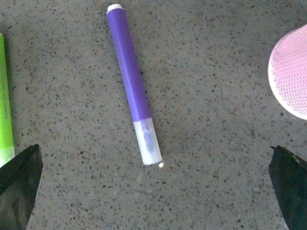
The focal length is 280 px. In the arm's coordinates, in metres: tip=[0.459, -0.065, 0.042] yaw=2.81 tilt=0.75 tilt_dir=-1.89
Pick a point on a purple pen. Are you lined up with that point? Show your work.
Purple pen: pixel (130, 87)
Where the gripper would land if lowered vertically: (137, 159)
Offset right in the picture ≈ -0.007 m
Offset up in the picture ≈ 0.056 m
Picture right, in the arm's axes = (cos(yaw), sin(yaw)) = (cos(2.81), sin(2.81)) = (-0.946, 0.326)
Picture up, in the arm's axes = (-sin(yaw), cos(yaw)) = (-0.326, -0.946)
Move = offset right * picture right + offset up * picture up = -0.007 * (-0.946, 0.326) + 0.056 * (-0.326, -0.946) = (-0.012, -0.055) m
Target = tip + move = (0.459, -0.065) + (-0.012, -0.055) = (0.447, -0.120) m
Distance to move = sqrt((-0.012)^2 + (-0.055)^2) = 0.056 m
Lined up (within 0.02 m)? 0.056 >= 0.02, so no
